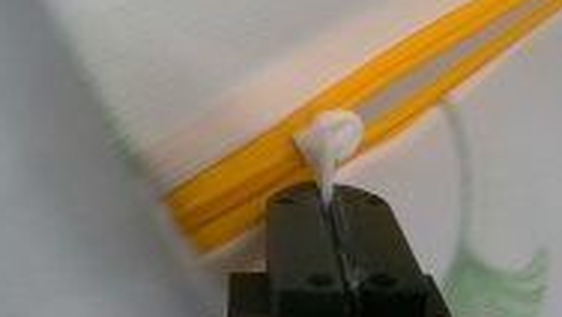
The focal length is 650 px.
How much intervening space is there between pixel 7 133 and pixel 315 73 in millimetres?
70

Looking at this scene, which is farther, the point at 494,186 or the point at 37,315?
the point at 494,186

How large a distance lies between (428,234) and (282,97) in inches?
2.18

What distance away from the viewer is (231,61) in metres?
0.140

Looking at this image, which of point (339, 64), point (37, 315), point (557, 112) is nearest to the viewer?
point (37, 315)

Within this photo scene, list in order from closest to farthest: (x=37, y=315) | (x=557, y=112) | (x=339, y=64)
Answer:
(x=37, y=315), (x=339, y=64), (x=557, y=112)

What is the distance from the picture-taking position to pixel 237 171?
4.99 inches

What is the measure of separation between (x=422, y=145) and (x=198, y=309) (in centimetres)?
8.0

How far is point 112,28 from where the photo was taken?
0.392ft

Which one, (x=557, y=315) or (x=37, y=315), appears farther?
(x=557, y=315)

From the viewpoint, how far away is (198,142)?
0.413 feet

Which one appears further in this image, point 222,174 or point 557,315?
point 557,315

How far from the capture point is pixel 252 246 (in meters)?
0.126

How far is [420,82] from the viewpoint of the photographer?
176mm

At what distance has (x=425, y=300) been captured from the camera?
0.082m

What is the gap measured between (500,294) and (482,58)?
0.220ft

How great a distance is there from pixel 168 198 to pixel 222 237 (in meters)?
0.013

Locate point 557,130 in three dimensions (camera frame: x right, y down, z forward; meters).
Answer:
(0.084, -0.008, 0.203)

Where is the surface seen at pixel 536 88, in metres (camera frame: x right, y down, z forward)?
(0.077, -0.021, 0.201)

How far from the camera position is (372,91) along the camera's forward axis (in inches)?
6.54

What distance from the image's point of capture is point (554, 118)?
203 millimetres

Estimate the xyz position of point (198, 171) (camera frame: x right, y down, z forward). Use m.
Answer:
(-0.016, 0.003, 0.123)

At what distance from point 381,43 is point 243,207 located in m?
0.069
